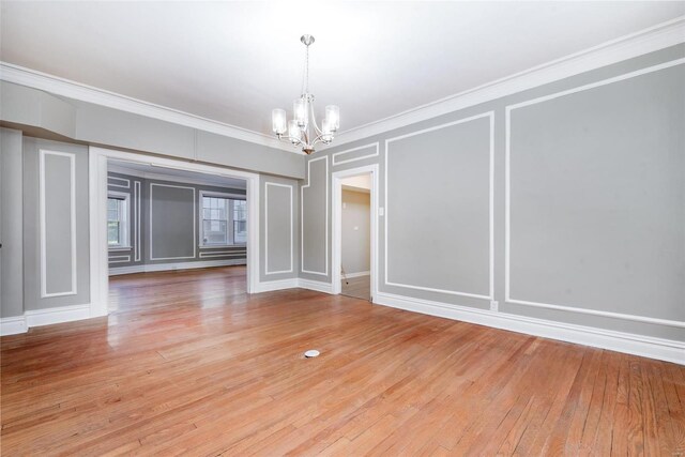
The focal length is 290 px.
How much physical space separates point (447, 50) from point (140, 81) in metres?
3.35

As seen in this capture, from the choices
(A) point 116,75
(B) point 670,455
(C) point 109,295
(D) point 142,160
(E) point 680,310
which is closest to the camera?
(B) point 670,455

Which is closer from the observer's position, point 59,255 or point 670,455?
point 670,455

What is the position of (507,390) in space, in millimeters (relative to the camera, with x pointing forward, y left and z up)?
(2082, -1176, -1150)

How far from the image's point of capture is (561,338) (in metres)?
2.98

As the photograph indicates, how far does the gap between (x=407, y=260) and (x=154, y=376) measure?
3192mm

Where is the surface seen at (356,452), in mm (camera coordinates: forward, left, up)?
(1491, -74, -1140)

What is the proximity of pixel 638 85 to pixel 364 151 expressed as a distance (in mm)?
3176

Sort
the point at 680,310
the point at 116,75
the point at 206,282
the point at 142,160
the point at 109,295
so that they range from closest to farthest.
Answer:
the point at 680,310 < the point at 116,75 < the point at 142,160 < the point at 109,295 < the point at 206,282

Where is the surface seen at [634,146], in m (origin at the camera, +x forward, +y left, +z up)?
(2.65, -2.65, 0.75)

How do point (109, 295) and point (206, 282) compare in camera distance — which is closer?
point (109, 295)

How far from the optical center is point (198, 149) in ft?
14.5

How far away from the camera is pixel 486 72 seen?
3.18m

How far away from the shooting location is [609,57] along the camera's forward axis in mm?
2762

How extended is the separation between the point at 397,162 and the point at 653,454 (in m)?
3.68

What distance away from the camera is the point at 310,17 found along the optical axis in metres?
2.36

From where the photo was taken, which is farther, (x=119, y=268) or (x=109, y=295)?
(x=119, y=268)

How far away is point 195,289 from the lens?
5613 mm

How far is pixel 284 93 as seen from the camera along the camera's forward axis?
362 cm

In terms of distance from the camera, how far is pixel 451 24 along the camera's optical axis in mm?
2445

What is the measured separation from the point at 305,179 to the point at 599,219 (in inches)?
176

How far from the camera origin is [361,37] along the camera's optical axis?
103 inches

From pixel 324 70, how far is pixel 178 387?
3.16m
